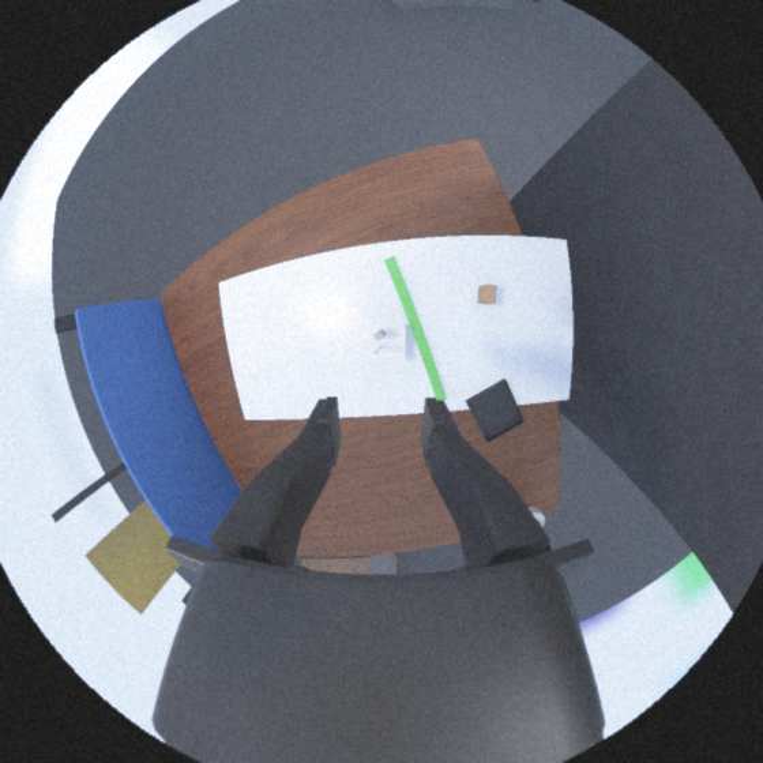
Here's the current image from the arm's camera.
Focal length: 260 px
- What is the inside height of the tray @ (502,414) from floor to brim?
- 0.4 in
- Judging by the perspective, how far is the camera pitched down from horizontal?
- 72°
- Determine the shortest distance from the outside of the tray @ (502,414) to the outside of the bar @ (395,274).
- 1.2 in
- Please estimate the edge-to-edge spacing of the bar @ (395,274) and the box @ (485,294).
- 3.7 in
